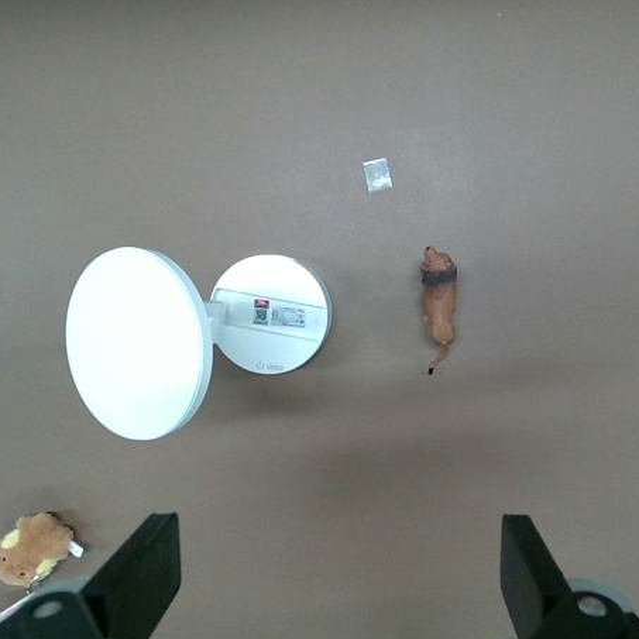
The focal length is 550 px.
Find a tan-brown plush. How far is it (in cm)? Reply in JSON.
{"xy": [31, 548], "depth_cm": 58.6}
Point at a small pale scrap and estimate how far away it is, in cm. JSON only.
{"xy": [377, 174], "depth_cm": 55.5}
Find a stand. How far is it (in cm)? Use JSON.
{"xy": [270, 313], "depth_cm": 54.4}
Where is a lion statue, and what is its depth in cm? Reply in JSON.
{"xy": [440, 299], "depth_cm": 51.4}
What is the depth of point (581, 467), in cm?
57.9
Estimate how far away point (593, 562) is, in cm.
59.0
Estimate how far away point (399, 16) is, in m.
0.54
